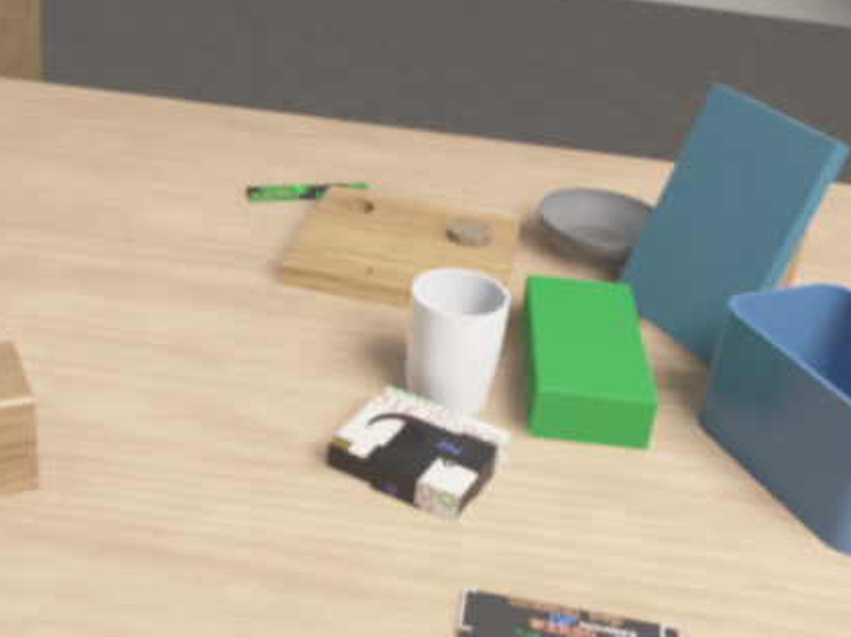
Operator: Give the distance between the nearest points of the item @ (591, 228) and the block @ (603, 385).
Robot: approx. 2.0 in
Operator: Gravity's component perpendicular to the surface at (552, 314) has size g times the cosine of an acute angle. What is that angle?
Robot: approx. 0°
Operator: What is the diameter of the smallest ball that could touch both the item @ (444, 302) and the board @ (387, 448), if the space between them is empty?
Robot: approx. 0.4 in
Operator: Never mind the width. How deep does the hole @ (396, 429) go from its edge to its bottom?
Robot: approx. 0.2 in
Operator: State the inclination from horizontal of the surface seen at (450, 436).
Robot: approx. 0°
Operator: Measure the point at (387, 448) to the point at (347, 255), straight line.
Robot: approx. 7.2 in
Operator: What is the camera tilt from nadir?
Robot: approx. 60°
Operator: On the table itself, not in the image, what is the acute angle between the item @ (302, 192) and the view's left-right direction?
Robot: approx. 19°
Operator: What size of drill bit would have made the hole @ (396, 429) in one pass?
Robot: approx. 1.1 in
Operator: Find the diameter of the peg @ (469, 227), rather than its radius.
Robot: approx. 1.1 in
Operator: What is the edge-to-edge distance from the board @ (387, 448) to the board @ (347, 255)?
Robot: approx. 4.0 in
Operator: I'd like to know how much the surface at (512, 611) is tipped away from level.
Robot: approx. 0°
